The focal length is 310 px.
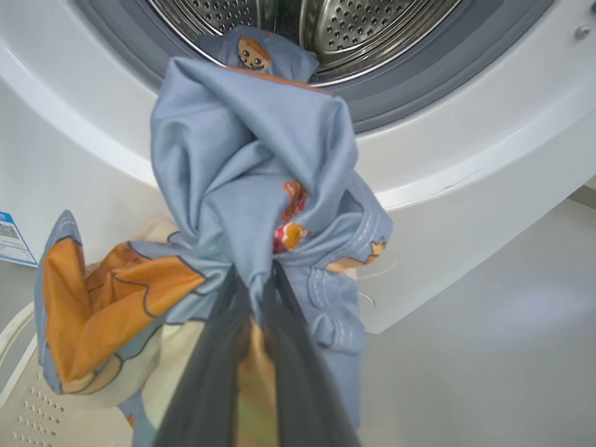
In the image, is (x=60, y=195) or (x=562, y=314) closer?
(x=60, y=195)

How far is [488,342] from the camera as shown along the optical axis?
0.58 metres

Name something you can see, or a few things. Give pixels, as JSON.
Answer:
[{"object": "clothes", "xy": [252, 161]}]

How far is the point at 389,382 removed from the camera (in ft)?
1.52

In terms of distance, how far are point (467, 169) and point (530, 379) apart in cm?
50.9

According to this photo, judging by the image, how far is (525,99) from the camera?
0.720 ft

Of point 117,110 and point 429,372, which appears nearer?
point 117,110

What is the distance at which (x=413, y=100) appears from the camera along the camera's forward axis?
219 millimetres

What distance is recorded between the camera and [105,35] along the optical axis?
0.569 feet

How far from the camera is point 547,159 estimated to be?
24.2 cm

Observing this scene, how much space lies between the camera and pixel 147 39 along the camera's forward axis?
0.636 ft

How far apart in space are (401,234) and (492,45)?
17.2cm

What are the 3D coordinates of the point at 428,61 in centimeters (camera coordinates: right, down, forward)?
(8.7, -10.9, 21.0)

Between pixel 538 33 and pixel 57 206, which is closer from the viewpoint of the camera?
pixel 538 33

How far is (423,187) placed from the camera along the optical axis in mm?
272

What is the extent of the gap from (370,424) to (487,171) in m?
0.35

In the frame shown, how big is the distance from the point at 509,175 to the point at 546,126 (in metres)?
0.04

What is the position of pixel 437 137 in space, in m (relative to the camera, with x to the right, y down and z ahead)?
(0.107, -0.066, 0.244)
